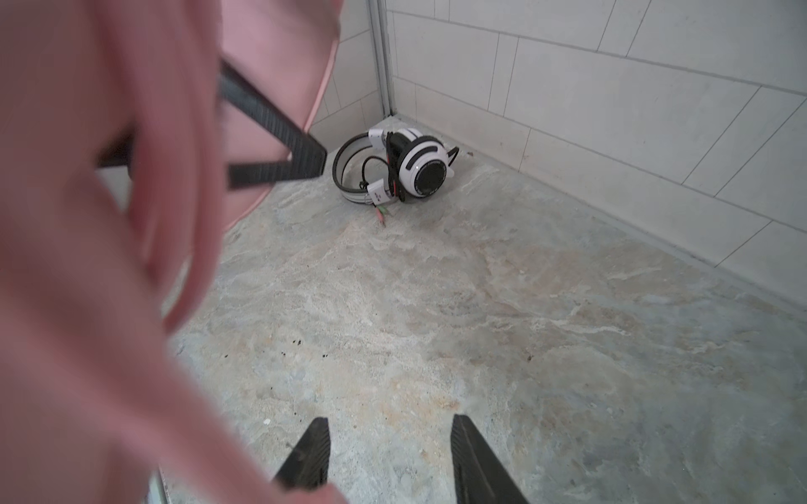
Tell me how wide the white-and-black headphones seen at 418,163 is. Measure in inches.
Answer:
About 5 inches across.
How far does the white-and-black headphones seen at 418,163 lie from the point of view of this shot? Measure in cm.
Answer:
I'd say 49 centimeters.
